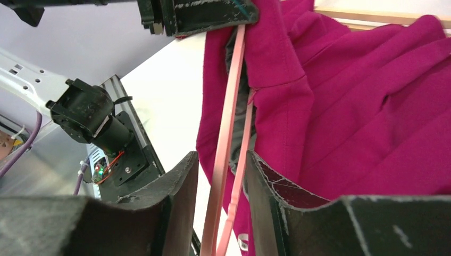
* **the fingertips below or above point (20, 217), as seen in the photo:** Above.
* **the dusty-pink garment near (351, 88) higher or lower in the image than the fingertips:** Higher.
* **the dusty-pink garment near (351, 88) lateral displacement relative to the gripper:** Right 18 centimeters.
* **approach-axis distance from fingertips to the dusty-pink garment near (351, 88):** 16 centimeters.
